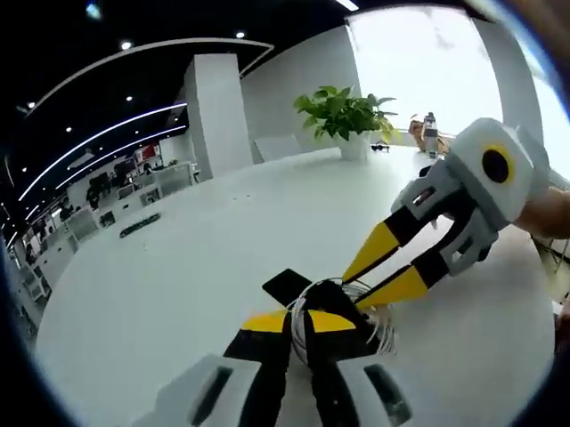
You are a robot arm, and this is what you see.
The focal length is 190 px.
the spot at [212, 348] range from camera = 11 cm
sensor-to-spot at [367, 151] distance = 71 cm
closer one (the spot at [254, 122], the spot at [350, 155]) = the spot at [350, 155]
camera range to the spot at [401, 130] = 165 cm
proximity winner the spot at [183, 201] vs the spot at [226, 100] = the spot at [183, 201]
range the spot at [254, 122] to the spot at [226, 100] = 105 cm
